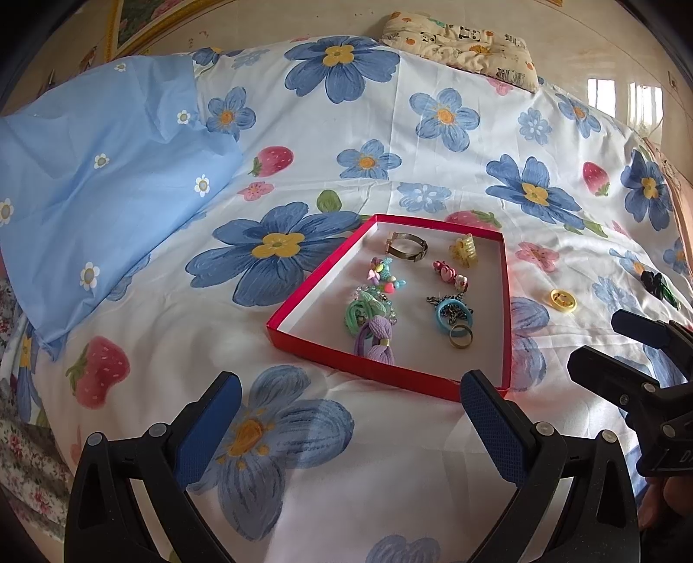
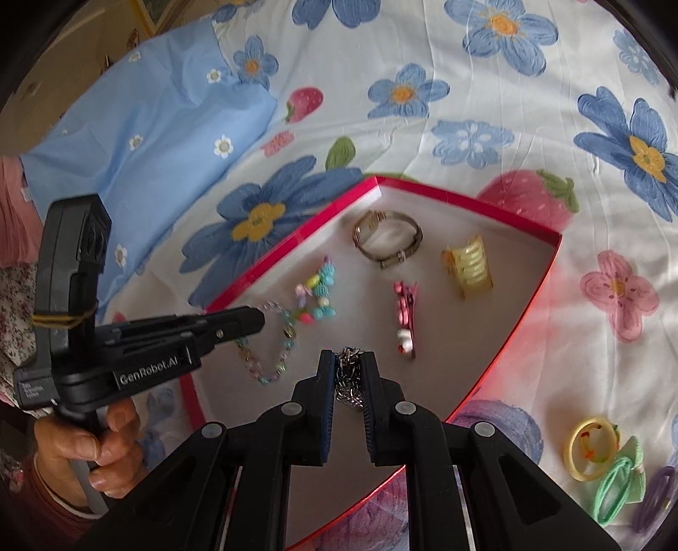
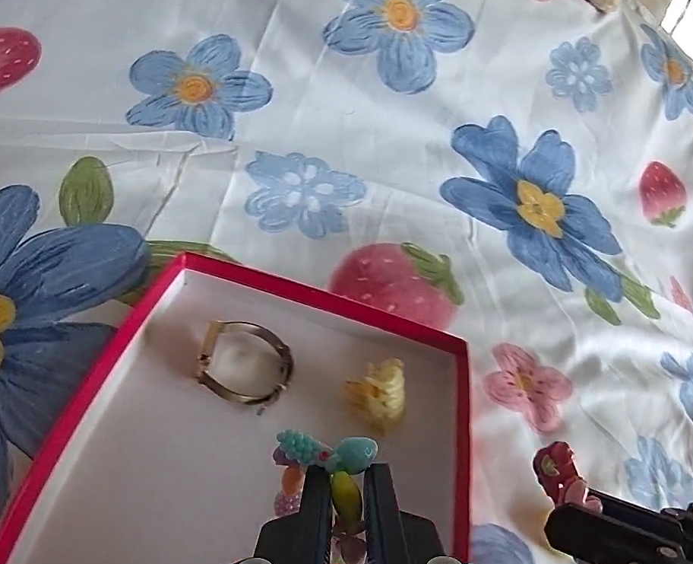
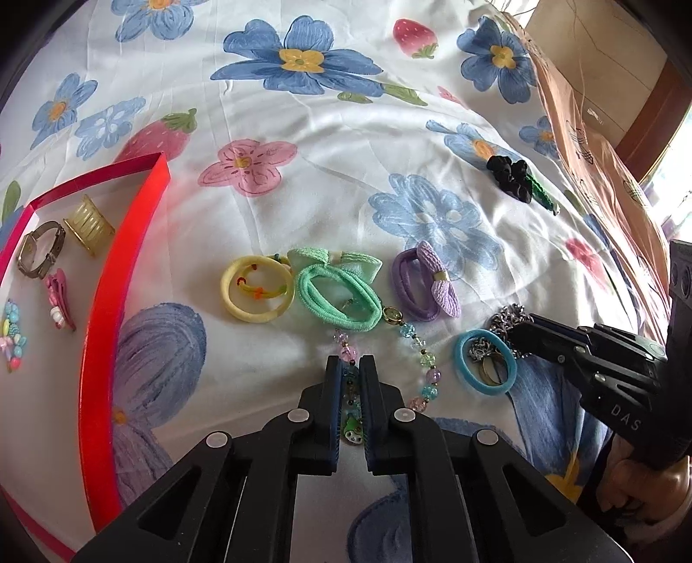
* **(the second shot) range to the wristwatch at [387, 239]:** 23.1 cm
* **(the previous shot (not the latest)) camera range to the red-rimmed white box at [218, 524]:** 20.1 cm
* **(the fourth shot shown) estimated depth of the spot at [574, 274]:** 18.9 cm
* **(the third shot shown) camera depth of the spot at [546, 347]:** 37.5 cm
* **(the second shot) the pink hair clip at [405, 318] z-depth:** 16.1 cm
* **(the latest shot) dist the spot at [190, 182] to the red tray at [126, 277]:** 9.5 cm
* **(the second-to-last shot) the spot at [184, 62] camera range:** 42.0 cm
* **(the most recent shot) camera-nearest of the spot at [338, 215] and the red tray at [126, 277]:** the red tray at [126, 277]
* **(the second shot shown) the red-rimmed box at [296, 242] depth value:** 25.5 cm
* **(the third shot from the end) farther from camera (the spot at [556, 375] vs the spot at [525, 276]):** the spot at [525, 276]
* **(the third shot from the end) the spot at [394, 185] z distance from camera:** 26.4 cm
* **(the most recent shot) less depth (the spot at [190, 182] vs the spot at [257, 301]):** the spot at [257, 301]
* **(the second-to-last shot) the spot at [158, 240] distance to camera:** 33.2 cm
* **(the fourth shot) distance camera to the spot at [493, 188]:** 23.4 cm
